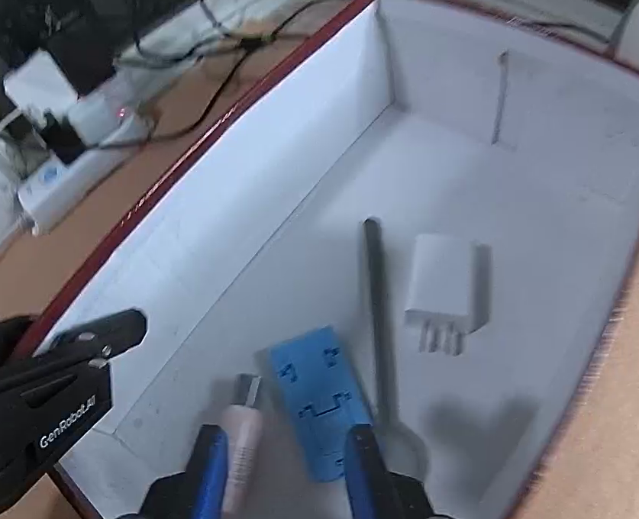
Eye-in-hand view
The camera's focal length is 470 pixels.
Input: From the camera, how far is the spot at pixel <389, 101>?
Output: About 334 mm.
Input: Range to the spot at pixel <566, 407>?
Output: About 120 mm.
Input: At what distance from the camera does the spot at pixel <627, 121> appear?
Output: About 217 mm.
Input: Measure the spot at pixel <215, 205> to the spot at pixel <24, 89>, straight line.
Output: About 223 mm.
